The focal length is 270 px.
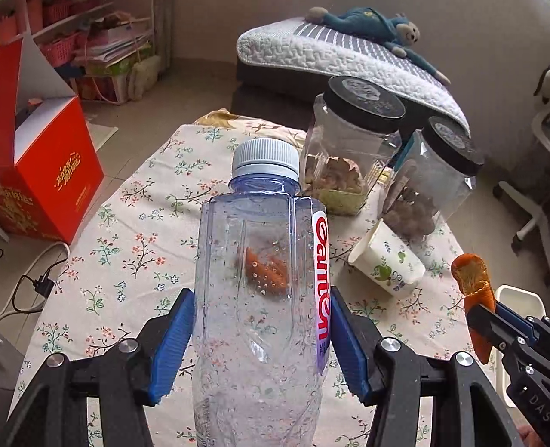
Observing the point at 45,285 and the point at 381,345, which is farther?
the point at 45,285

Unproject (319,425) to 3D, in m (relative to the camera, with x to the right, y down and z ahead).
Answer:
(0.047, 0.197, 0.203)

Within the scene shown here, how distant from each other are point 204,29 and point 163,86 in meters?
0.333

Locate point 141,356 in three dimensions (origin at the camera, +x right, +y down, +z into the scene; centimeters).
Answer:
(-4.1, 4.1, 6.7)

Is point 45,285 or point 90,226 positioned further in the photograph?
point 45,285

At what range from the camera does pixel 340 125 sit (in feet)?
0.827

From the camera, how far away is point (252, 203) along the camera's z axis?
0.320 ft

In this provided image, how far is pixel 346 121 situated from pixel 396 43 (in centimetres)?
66.9

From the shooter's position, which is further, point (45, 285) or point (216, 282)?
point (45, 285)

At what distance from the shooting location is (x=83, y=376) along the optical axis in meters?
0.056

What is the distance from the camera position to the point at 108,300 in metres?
0.239

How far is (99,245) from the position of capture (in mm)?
274

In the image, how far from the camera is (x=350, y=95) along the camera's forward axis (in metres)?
0.244

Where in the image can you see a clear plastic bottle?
(261,309)

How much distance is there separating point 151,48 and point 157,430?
125.4 centimetres

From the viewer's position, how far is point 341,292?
29.4cm

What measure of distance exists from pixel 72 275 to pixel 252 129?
13.63 inches

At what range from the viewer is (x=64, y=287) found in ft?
0.760
